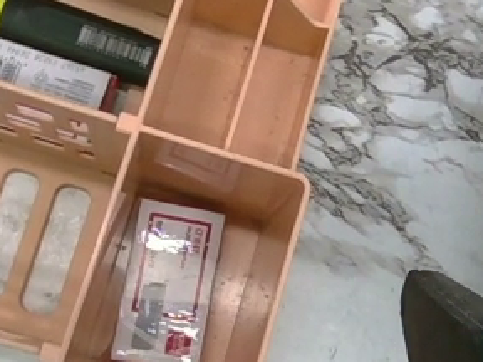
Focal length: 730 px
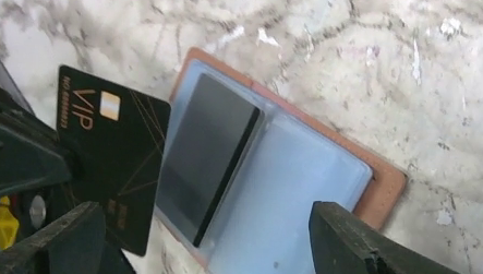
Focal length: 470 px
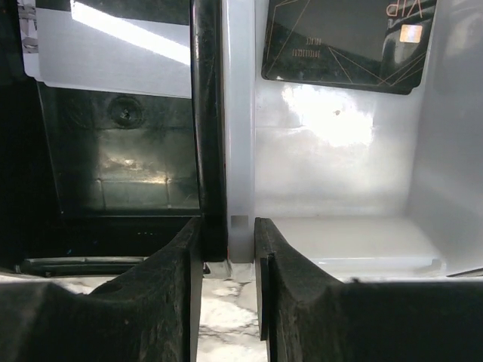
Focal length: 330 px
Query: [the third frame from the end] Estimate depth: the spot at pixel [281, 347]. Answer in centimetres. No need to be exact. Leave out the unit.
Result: 32
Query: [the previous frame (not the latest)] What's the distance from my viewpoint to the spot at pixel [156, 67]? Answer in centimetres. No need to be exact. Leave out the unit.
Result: 33
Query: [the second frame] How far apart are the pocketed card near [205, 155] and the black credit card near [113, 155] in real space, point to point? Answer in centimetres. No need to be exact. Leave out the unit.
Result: 7
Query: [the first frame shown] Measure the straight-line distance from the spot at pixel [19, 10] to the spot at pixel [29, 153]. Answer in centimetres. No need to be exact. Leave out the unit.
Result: 6
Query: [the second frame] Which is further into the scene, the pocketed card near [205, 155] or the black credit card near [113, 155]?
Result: pocketed card
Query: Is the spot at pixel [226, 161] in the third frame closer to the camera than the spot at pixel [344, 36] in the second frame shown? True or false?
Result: true
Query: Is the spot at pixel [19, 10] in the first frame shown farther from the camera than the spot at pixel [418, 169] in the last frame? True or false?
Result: true
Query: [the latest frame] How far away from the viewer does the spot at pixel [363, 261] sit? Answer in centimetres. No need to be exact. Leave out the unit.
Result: 17
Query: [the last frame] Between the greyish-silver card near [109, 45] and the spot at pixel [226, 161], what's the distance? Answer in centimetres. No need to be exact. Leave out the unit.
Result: 11
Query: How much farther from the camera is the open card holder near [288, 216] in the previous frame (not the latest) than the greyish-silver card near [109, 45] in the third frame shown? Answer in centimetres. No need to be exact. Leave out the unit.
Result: 4
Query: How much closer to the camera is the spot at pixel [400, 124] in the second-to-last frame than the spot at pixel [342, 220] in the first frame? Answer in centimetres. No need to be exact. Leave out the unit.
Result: 14
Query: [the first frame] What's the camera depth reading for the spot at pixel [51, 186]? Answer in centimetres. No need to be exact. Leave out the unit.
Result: 32
